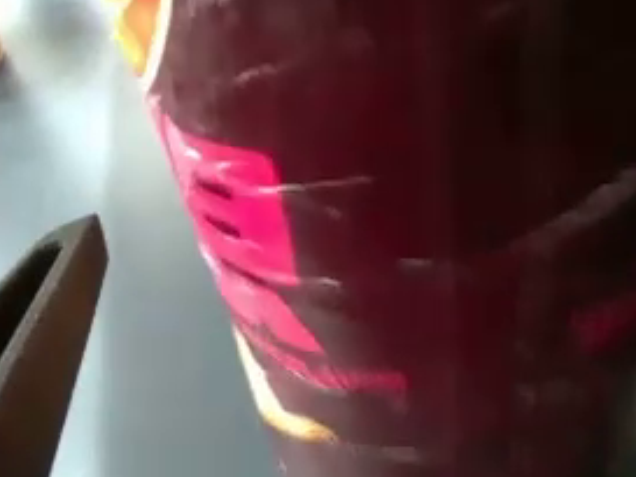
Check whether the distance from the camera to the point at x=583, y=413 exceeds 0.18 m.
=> no
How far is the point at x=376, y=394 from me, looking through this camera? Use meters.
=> 0.082 m
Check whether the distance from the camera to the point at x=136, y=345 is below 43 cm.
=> yes
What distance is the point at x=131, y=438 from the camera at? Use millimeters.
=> 227 mm
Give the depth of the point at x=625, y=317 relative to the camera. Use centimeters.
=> 8.4 cm
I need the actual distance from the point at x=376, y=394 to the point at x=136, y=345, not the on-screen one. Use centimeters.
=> 18.4 cm
